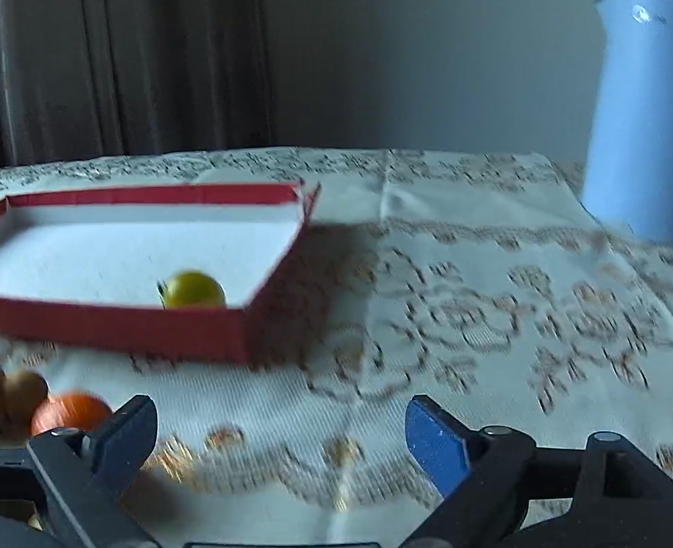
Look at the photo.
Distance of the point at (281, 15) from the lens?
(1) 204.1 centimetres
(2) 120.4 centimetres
2
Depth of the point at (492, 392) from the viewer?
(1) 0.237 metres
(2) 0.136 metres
1
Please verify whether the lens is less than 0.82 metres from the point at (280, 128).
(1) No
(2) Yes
1
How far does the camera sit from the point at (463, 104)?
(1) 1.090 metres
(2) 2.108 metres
1
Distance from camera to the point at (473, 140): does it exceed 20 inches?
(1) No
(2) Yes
2
